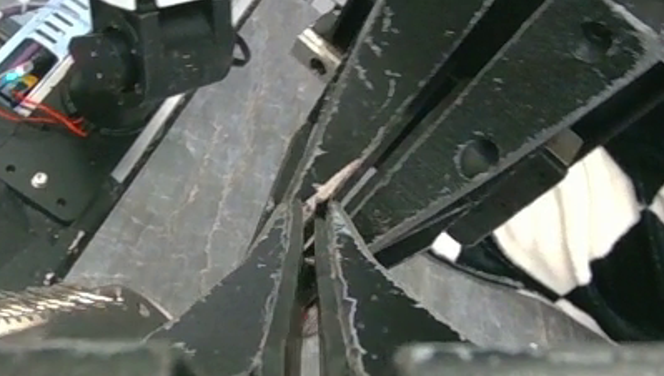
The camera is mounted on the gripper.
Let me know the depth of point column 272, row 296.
I'd say 0.09 metres.
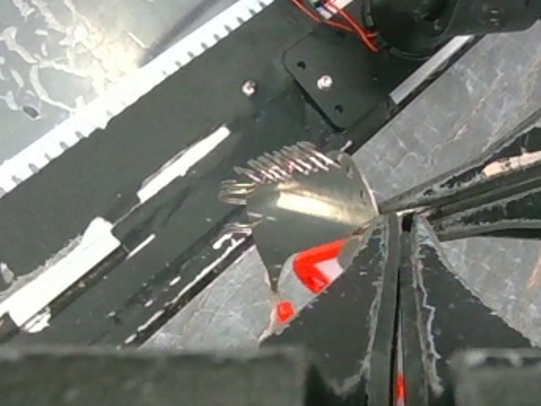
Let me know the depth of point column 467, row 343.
I'd say 0.08 metres.
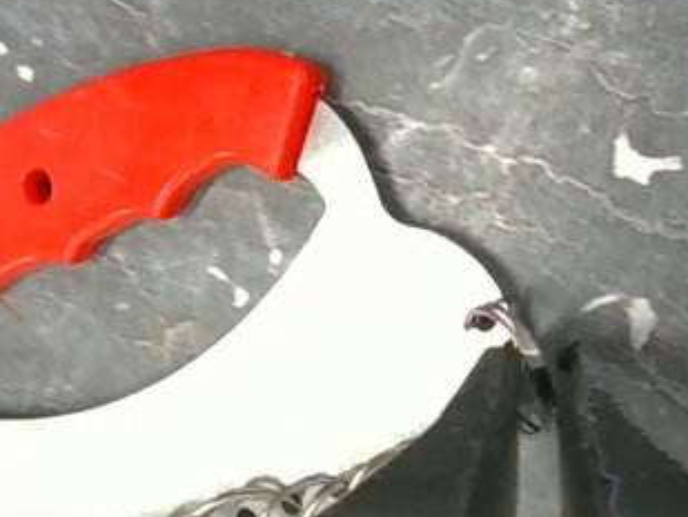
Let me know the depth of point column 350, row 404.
I'd say 0.17 metres.
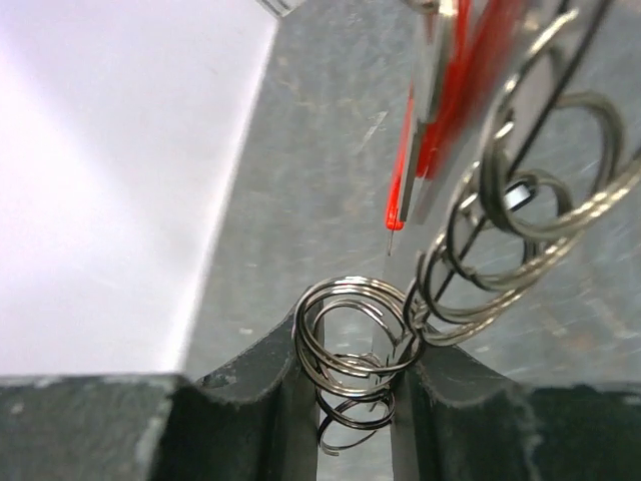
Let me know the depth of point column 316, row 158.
I'd say 0.62 metres.
